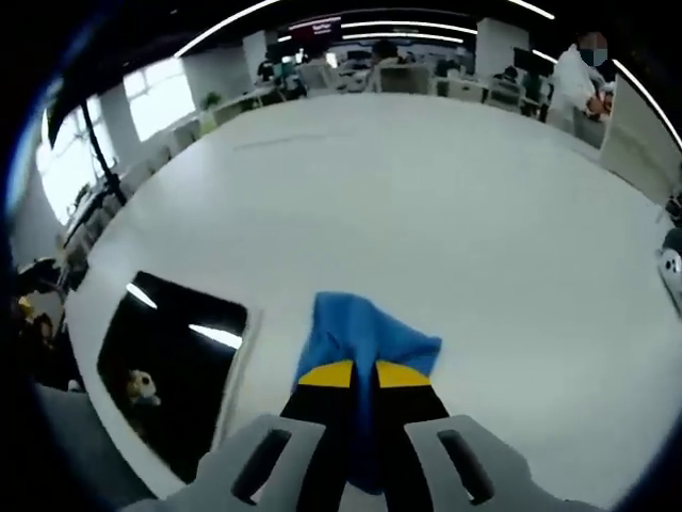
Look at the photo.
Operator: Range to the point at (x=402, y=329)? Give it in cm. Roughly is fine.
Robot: 12cm.
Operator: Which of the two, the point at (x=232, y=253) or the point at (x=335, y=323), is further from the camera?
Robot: The point at (x=232, y=253).
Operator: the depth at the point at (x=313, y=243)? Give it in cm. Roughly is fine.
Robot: 20cm.
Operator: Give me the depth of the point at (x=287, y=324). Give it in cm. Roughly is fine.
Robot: 15cm.
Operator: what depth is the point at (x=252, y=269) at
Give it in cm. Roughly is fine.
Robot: 19cm.
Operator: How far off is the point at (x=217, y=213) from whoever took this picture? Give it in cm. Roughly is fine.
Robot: 25cm.
